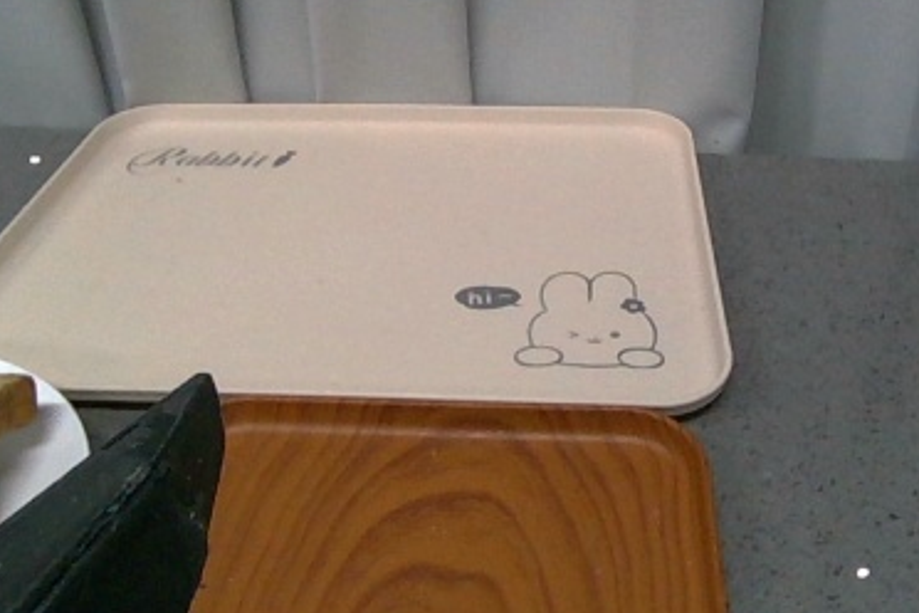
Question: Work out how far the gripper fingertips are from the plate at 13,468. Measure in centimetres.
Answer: 35.5cm

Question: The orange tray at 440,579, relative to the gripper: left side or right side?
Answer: Left

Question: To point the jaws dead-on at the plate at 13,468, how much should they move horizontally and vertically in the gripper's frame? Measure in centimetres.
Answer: Left 20.6cm, down 21.5cm

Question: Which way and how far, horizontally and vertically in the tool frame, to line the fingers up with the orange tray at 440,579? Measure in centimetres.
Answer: Left 4.0cm, down 23.3cm

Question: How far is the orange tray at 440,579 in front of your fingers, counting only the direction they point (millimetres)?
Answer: 158mm

